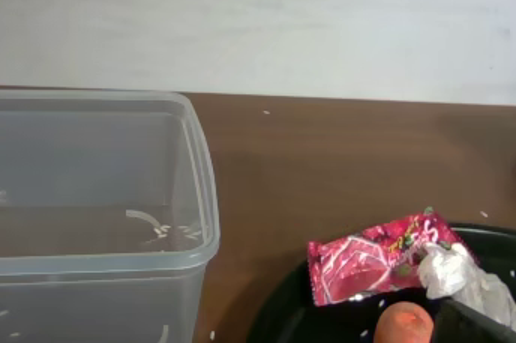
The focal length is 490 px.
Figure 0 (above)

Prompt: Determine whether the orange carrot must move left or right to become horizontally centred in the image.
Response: left

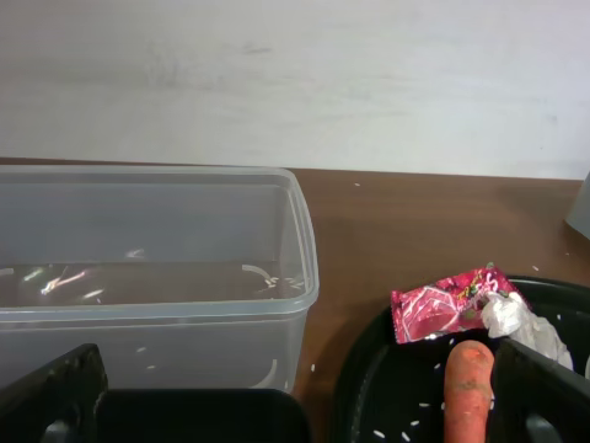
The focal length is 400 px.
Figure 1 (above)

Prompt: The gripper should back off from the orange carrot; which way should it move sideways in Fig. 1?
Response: left

